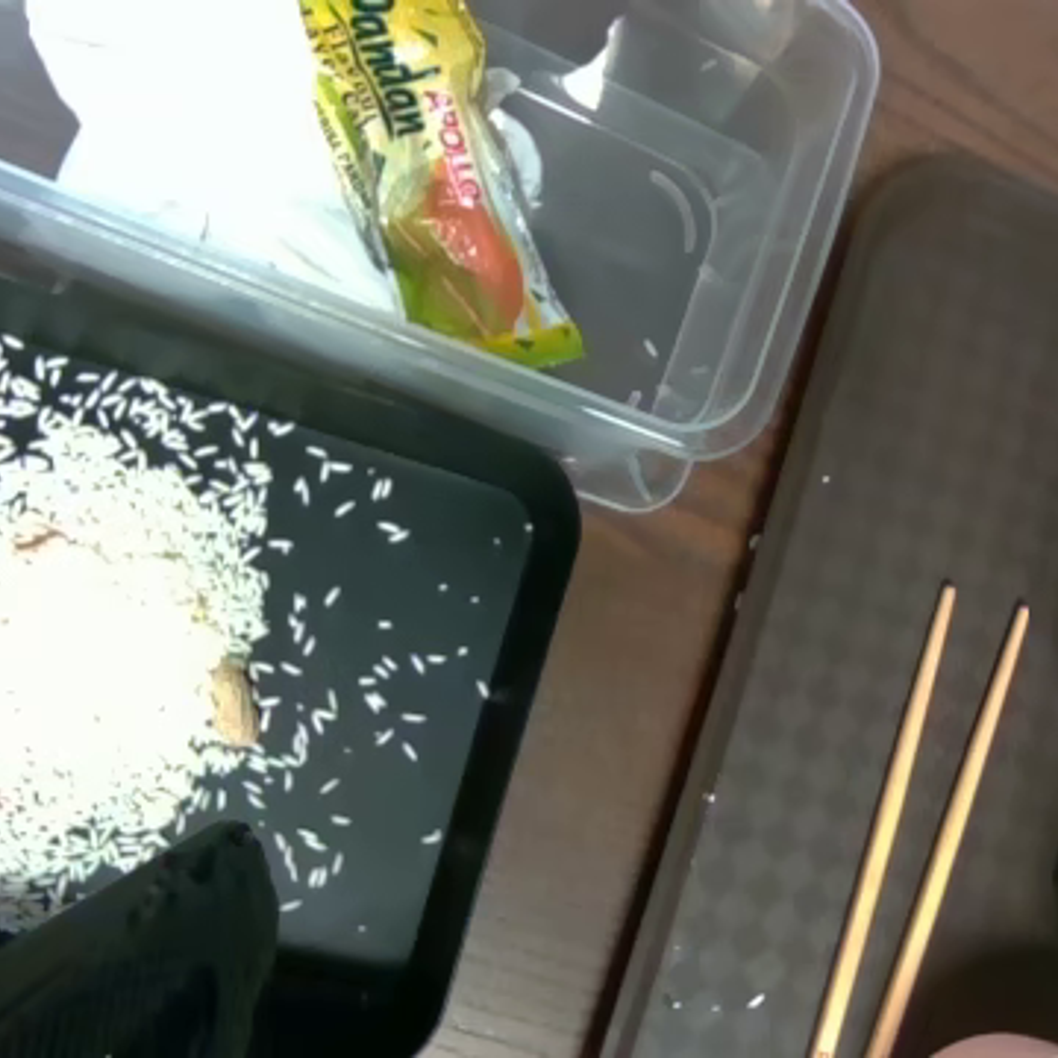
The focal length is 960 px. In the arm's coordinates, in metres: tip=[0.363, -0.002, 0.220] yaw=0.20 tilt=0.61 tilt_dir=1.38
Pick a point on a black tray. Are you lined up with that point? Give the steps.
Black tray: pixel (506, 733)
Where the gripper would land if lowered straight down: (477, 698)
Gap right in the picture ≈ 0.009 m
Gap up in the picture ≈ -0.011 m
Picture right, in the arm's axes = (cos(yaw), sin(yaw)) = (cos(0.20), sin(0.20)) = (0.980, 0.199)
Picture up, in the arm's axes = (-sin(yaw), cos(yaw)) = (-0.199, 0.980)
Move = gap right × picture right + gap up × picture up = 0.009 × (0.980, 0.199) + (-0.011) × (-0.199, 0.980) = (0.011, -0.009) m
Target = tip + move = (0.363, -0.002) + (0.011, -0.009) = (0.374, -0.011) m
Distance to move = √(0.011² + (-0.009)²) = 0.014 m
Lined up (within 0.02 m)? 0.014 < 0.02, so yes
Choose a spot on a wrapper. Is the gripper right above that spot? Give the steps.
Wrapper: pixel (433, 192)
Where the gripper would land if lowered straight down: (477, 698)
Gap right in the picture ≈ -0.020 m
Gap up in the picture ≈ 0.152 m
Picture right, in the arm's axes = (cos(yaw), sin(yaw)) = (cos(0.20), sin(0.20)) = (0.980, 0.199)
Picture up, in the arm's axes = (-sin(yaw), cos(yaw)) = (-0.199, 0.980)
Move = gap right × picture right + gap up × picture up = -0.020 × (0.980, 0.199) + 0.152 × (-0.199, 0.980) = (-0.050, 0.145) m
Target = tip + move = (0.363, -0.002) + (-0.050, 0.145) = (0.313, 0.143) m
Distance to move = √((-0.050)² + 0.145²) = 0.153 m
Lined up (within 0.02 m)? 0.153 ≥ 0.02, so no
